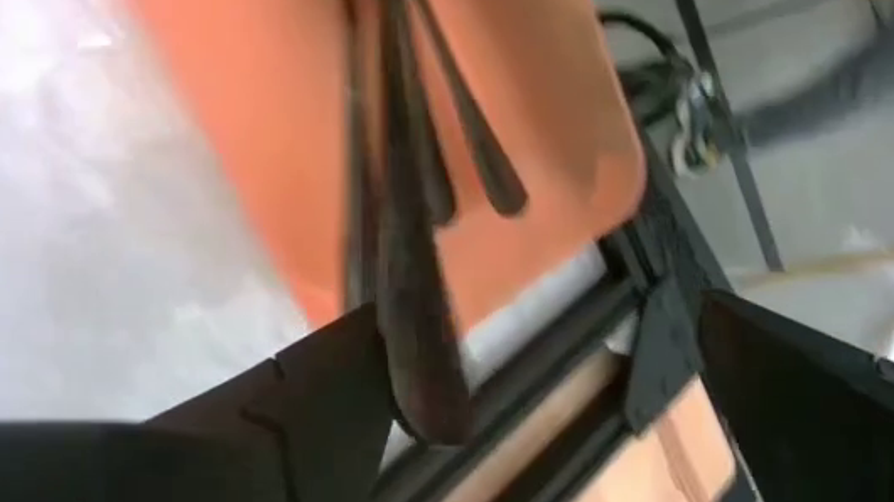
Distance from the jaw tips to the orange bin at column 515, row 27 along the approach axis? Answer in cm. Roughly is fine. 13 centimetres.
